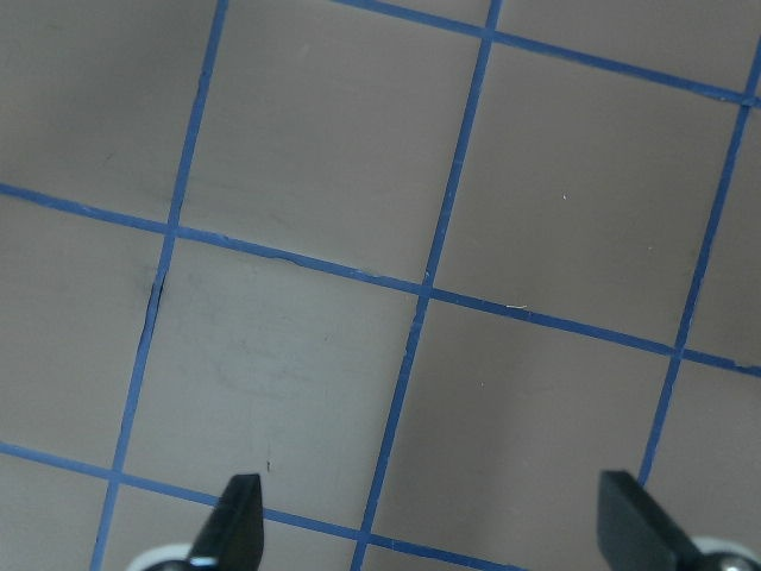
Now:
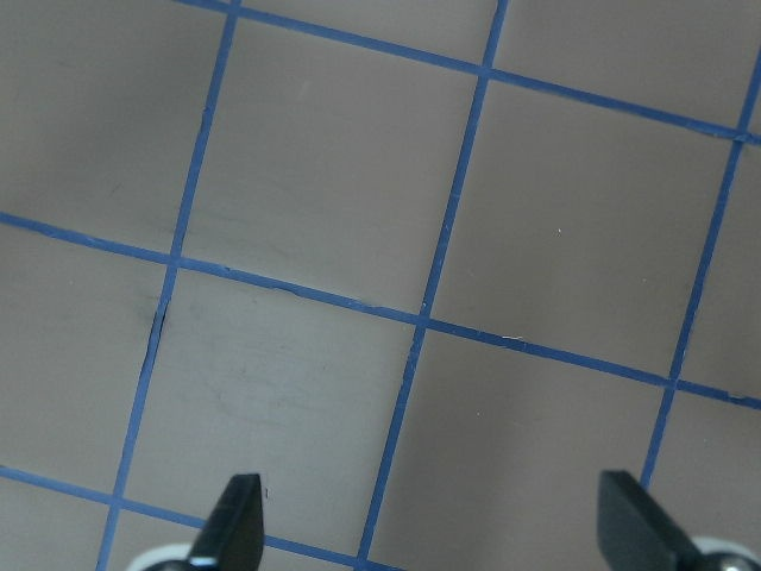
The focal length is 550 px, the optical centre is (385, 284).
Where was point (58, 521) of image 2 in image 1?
[56, 496]
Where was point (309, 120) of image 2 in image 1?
[309, 85]
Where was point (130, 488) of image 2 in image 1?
[129, 462]
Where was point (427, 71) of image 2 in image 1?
[429, 35]
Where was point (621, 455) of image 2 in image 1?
[625, 425]
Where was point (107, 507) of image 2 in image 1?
[106, 482]
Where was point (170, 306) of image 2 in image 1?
[168, 276]
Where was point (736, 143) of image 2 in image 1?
[743, 107]
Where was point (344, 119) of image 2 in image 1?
[344, 84]
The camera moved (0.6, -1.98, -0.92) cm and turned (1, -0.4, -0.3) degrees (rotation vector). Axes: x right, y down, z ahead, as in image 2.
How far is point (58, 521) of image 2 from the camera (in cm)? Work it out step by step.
Same point in image 1: (56, 496)
Lens distortion: small
With the camera's turn undone = (56, 496) rotated by (-1, 0.4, 0.3) degrees = (58, 504)
Disparity in y = 504 − 521 = -17 px
Pixels from centre = 504 − 284 = 220 px
Depth = (focal length × move down − pixels from centre × move ahead) / disparity = (550 × (-1.98) − 220 × (-0.92)) / (-17) = (-1089 − (-202.4)) / (-17) = -886.6 / (-17) = 52.2 cm
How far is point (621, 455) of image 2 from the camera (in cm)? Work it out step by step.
Same point in image 1: (625, 425)
Lens distortion: small
With the camera's turn undone = (625, 425) rotated by (-1, 0.4, 0.3) degrees = (630, 437)
Disparity in y = 437 − 455 = -18 px
Pixels from centre = 437 − 284 = 153 px
Depth = (focal length × move down − pixels from centre × move ahead) / disparity = (550 × (-1.98) − 153 × (-0.92)) / (-18) = (-1089 − (-140.76)) / (-18) = -948.24 / (-18) = 52.7 cm
